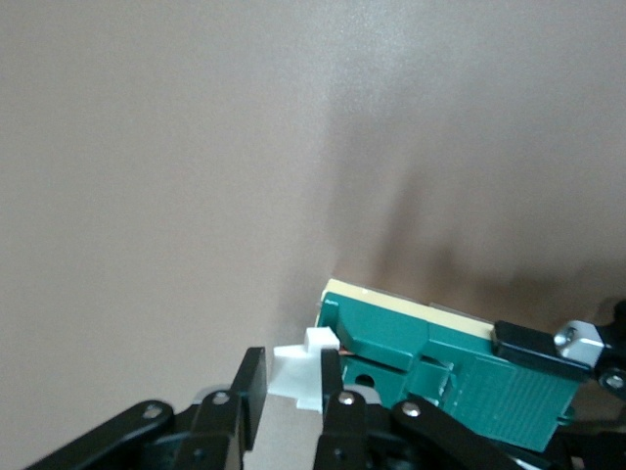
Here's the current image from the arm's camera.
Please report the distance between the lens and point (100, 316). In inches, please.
9.7 inches
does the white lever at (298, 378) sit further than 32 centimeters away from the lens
No
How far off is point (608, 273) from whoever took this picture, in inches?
6.7 inches
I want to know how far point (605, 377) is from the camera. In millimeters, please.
144 millimeters
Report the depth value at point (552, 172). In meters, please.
0.164 meters
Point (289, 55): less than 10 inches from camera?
Yes
